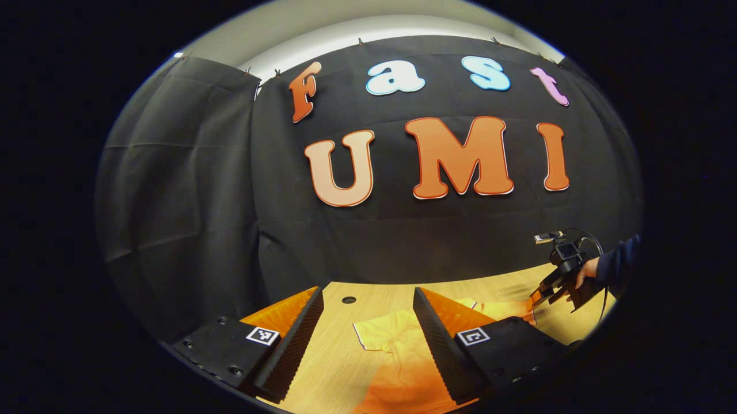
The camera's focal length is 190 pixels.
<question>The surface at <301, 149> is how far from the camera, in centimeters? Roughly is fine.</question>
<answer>77</answer>
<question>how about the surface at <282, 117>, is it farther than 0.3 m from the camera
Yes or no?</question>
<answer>yes</answer>
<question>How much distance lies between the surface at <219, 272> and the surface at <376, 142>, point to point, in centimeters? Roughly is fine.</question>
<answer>89</answer>
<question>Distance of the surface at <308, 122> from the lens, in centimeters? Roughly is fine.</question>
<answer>74</answer>
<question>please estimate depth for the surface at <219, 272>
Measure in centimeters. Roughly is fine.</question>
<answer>54</answer>
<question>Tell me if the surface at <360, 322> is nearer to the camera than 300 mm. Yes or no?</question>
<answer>no</answer>
